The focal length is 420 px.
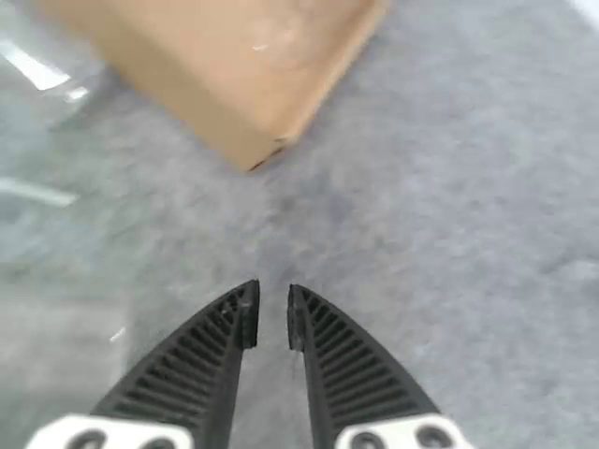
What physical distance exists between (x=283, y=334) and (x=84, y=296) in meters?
0.097

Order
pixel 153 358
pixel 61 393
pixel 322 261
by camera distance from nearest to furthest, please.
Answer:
pixel 153 358 → pixel 61 393 → pixel 322 261

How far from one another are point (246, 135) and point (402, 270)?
13.5cm

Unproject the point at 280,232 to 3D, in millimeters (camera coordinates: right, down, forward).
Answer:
(-15, 4, 235)

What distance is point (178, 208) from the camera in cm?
21.2

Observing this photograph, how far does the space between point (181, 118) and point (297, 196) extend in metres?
0.075

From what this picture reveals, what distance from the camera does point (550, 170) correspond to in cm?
36.2

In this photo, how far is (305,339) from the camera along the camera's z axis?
109mm

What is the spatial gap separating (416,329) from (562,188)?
8.12 inches

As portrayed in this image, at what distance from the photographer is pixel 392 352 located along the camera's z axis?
25.5 centimetres

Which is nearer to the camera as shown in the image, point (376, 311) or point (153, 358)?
point (153, 358)

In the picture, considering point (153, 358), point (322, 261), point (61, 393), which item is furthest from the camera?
point (322, 261)

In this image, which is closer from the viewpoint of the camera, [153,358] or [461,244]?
[153,358]

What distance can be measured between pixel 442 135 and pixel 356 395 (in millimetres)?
257

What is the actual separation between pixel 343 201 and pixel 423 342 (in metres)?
0.103

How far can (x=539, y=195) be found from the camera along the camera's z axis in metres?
0.350

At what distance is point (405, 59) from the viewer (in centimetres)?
30.3

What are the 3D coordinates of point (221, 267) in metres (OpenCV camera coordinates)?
(-0.044, 0.022, 0.217)

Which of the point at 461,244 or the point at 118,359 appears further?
the point at 461,244

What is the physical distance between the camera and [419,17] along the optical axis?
31.8cm

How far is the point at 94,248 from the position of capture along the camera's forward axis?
191mm

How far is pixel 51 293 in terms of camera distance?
18.1cm

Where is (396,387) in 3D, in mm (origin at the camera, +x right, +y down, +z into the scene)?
(19, 34, 90)
